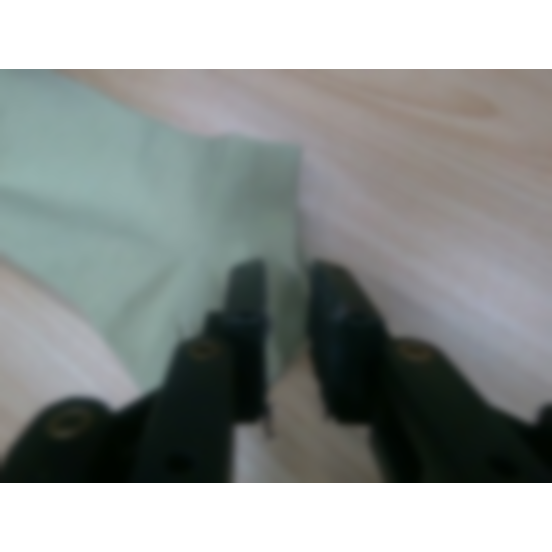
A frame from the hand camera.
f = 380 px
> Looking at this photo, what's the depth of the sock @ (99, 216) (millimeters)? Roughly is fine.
136 millimetres.
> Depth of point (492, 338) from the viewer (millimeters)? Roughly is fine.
135 millimetres.
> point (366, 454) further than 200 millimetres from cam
No.
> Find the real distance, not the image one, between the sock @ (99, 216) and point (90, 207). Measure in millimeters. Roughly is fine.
6 millimetres.
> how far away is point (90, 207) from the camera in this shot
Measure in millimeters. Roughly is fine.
137 millimetres.
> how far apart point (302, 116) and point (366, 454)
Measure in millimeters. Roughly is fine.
129 millimetres.
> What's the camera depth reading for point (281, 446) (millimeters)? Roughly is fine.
128 millimetres.
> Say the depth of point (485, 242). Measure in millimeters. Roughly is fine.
142 millimetres.
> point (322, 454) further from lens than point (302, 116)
No.
